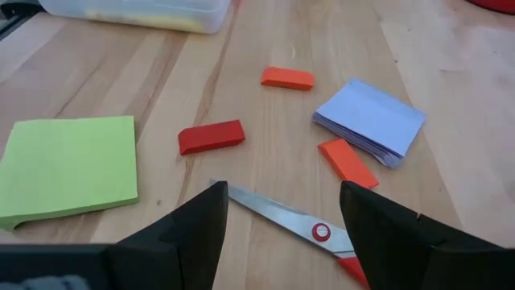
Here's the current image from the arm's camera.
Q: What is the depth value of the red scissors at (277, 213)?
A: 7in.
